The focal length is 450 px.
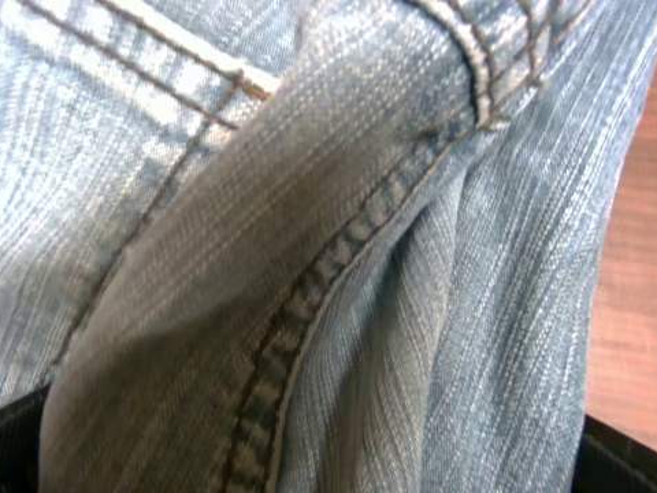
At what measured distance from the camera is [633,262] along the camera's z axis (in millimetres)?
110

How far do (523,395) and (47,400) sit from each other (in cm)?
8.3

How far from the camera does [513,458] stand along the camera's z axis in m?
0.074

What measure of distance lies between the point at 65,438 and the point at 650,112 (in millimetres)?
151

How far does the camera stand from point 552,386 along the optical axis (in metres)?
0.077

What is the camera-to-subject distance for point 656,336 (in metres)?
0.106

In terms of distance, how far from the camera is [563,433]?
0.247 ft

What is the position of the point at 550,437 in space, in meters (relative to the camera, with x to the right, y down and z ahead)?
(0.036, 0.031, 0.075)

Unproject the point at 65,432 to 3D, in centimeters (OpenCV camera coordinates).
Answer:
(-4.6, 3.2, 7.4)

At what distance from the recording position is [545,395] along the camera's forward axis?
0.076 meters

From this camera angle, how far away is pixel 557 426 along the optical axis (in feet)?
0.247

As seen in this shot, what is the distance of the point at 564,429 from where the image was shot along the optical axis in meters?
0.077

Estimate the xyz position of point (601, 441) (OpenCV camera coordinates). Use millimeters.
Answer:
(43, 31, 72)

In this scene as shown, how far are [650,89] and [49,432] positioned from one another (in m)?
0.158

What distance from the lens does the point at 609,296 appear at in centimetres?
10.9
